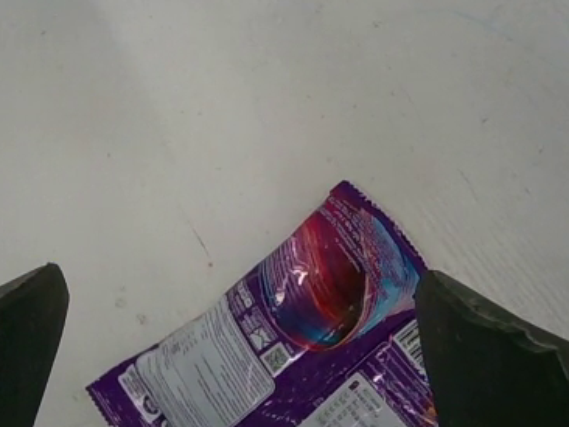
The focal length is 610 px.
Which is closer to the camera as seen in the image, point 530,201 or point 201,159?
point 530,201

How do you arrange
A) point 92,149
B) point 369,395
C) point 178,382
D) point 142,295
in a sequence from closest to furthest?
point 369,395 < point 178,382 < point 142,295 < point 92,149

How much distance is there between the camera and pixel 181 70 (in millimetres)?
351

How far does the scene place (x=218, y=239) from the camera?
0.33 metres

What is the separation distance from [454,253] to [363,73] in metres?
0.11

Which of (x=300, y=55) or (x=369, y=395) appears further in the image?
(x=300, y=55)

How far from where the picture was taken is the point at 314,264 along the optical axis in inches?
11.11

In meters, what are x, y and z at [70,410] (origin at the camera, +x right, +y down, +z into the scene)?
(-0.118, 0.109, 0.329)

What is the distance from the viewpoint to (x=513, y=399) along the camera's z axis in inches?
3.81

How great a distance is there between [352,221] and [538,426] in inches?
8.04

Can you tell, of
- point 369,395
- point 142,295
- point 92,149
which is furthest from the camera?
point 92,149

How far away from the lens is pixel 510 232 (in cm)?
29.9

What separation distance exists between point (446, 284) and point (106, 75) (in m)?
0.28

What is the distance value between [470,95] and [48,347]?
24.8 cm

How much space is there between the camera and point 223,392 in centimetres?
28.0

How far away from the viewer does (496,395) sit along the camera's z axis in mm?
104

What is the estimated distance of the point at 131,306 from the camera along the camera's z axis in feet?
1.09

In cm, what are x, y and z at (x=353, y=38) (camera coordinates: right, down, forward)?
(3.7, -9.6, 33.3)

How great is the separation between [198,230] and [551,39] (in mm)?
207

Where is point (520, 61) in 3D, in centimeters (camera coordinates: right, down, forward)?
(11.9, -7.7, 31.2)

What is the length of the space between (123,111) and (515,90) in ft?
0.71

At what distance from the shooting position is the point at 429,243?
0.31 meters

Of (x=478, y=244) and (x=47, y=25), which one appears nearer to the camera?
(x=478, y=244)
